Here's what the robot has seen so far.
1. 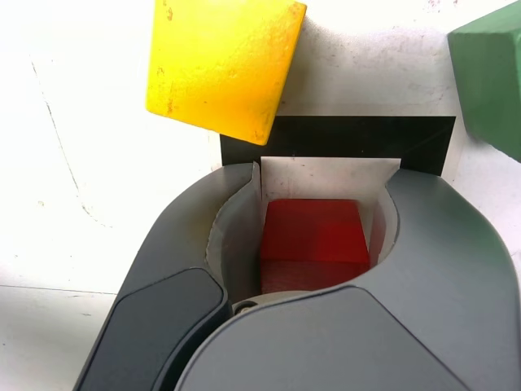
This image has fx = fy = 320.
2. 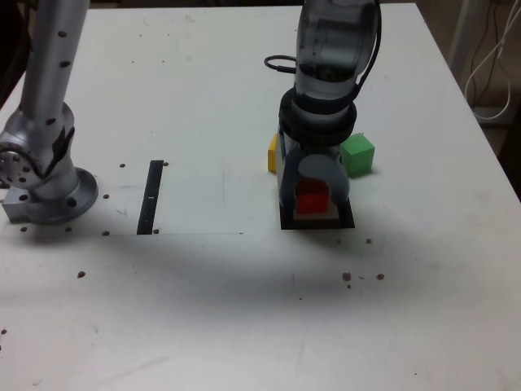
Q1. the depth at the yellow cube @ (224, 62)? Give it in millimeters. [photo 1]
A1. 90

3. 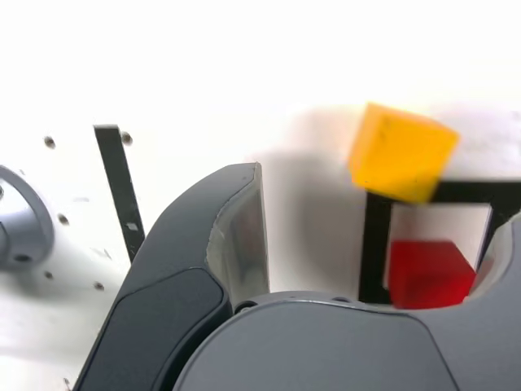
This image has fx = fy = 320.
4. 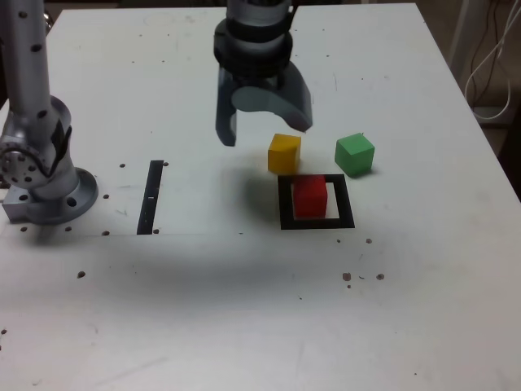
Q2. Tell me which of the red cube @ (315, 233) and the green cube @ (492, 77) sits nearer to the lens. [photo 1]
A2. green cube

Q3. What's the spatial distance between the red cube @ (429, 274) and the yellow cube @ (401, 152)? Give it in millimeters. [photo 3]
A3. 78

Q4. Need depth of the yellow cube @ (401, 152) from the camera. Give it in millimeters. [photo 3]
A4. 162

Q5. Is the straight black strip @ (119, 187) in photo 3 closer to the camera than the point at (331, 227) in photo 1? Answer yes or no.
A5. no

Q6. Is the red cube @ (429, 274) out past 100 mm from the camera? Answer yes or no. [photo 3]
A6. yes

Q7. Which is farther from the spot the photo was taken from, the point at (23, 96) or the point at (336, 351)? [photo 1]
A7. point at (23, 96)

